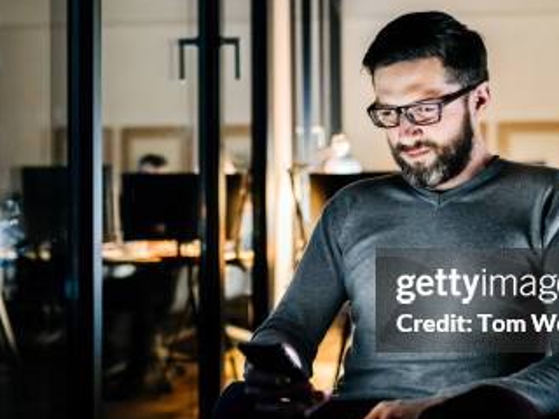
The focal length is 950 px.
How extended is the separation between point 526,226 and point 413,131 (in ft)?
1.05

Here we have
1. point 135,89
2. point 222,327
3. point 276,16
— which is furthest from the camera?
point 135,89

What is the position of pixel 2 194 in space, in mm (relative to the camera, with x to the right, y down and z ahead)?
(-3209, -173, 11062)

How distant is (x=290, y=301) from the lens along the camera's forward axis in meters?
2.15

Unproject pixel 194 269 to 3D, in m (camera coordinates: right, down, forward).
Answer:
(-0.56, 0.40, 6.30)

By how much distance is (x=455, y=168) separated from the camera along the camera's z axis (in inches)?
83.9

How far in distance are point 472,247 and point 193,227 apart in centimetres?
338

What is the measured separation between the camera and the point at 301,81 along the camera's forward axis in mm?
7244

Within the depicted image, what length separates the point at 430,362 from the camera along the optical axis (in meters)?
1.98

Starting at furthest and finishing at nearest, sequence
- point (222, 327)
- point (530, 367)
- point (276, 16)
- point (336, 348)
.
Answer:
1. point (336, 348)
2. point (276, 16)
3. point (222, 327)
4. point (530, 367)

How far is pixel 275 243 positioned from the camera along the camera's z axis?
5.36 metres

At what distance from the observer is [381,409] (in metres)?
1.72

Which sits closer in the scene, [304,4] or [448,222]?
[448,222]

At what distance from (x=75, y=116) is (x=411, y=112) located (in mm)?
930

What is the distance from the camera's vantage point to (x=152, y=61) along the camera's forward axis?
36.6ft

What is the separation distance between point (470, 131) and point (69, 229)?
1124mm

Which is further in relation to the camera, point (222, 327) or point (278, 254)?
point (278, 254)

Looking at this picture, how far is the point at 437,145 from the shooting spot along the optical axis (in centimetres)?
210

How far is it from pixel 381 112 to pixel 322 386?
3.60 metres

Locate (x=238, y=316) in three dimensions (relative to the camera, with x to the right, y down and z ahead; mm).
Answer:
(-338, 883, 7885)

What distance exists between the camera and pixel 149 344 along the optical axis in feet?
19.1

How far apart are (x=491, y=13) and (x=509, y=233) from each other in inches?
385

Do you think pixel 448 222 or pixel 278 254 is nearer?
pixel 448 222
